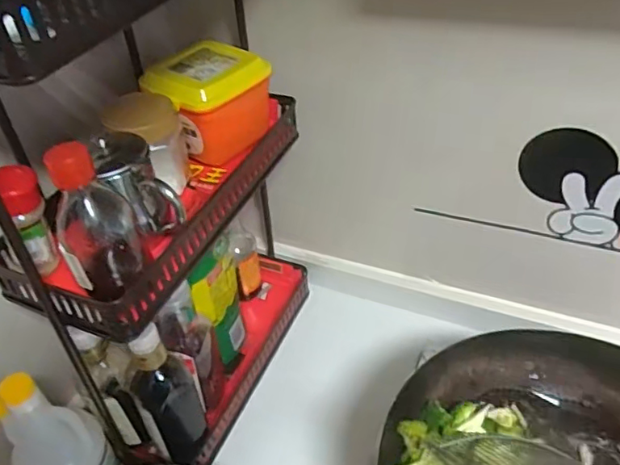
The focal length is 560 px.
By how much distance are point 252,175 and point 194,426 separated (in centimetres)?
29.0

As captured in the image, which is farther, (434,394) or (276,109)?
(276,109)

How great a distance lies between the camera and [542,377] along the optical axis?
1.993 ft

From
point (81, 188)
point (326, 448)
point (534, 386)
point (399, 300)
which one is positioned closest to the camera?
point (81, 188)

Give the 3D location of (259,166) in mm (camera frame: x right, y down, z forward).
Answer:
(-54, -70, 596)

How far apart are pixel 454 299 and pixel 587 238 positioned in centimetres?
19.1

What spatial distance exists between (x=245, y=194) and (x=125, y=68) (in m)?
0.189

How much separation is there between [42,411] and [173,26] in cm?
47.3

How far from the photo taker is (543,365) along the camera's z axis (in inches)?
23.94

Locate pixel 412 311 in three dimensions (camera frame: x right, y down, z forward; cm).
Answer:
(14.2, 10.9, 78.1)

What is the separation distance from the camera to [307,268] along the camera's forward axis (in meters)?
0.849

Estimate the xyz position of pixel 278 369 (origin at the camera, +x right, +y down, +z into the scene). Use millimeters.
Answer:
(-43, 189, 775)

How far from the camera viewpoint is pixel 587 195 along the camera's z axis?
0.626 m

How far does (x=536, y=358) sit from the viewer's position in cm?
60.9

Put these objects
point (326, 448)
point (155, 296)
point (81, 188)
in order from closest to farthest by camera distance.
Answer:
point (81, 188)
point (155, 296)
point (326, 448)

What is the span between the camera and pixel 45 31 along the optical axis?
30.4 cm

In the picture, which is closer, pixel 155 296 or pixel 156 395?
pixel 155 296

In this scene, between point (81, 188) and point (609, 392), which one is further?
point (609, 392)

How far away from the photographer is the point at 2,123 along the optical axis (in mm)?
470

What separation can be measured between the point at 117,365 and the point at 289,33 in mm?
441

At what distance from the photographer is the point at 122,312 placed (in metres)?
0.442

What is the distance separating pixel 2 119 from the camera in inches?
18.47
